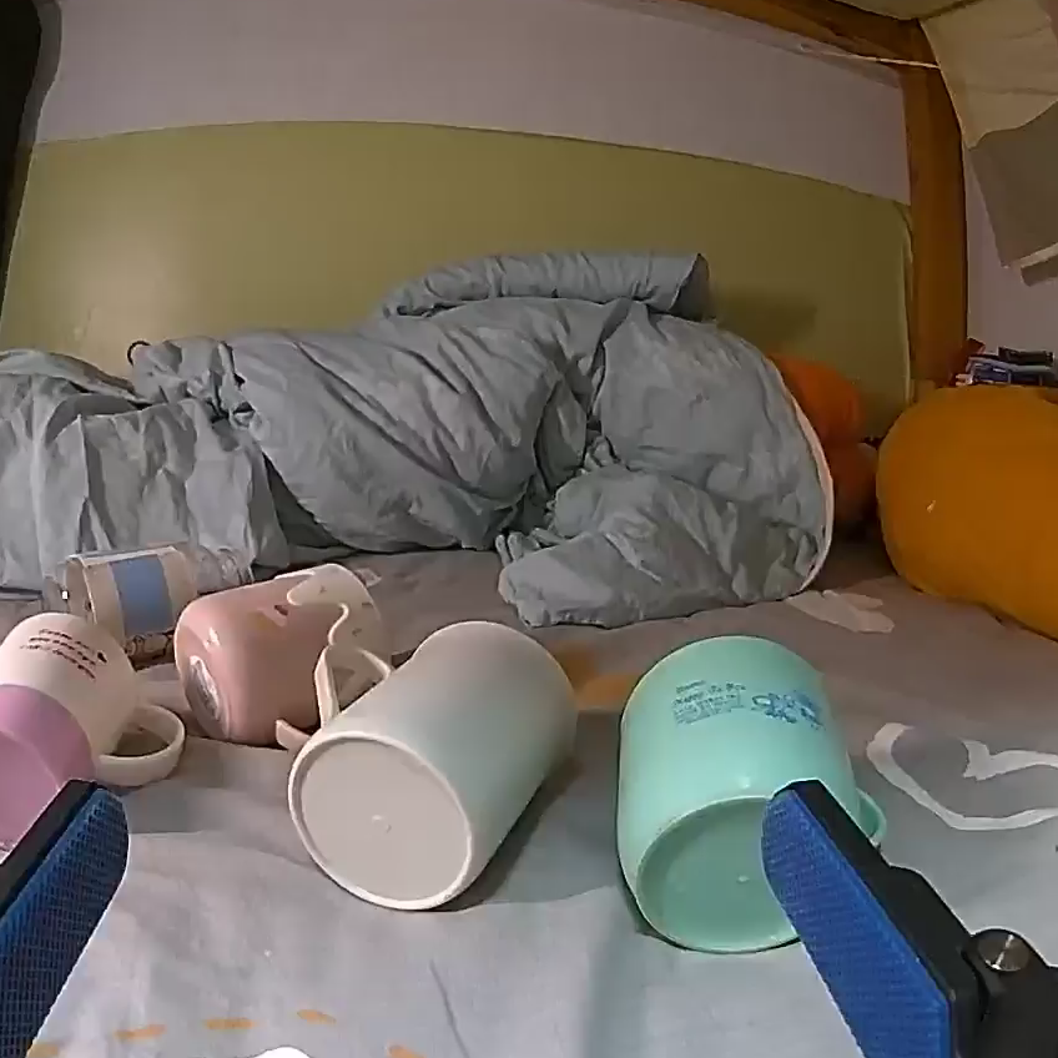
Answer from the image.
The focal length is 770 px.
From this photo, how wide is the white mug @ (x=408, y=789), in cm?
7.0
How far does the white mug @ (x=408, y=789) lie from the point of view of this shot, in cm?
24.2
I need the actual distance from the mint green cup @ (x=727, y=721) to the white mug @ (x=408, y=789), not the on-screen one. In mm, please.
106
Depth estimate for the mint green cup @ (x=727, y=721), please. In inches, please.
9.1
